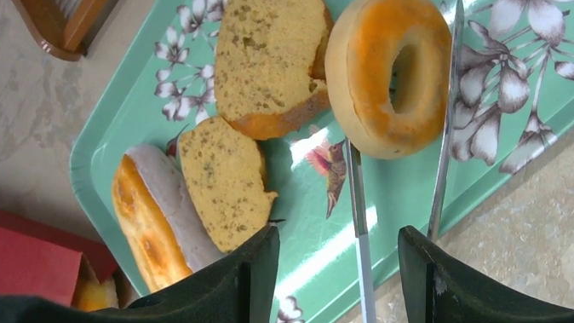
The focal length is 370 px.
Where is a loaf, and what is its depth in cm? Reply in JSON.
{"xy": [174, 249], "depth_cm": 29.7}
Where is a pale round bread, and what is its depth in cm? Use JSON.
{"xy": [389, 34], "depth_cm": 19.6}
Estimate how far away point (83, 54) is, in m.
0.389
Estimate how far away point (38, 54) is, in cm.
42.2
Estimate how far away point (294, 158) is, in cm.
29.4
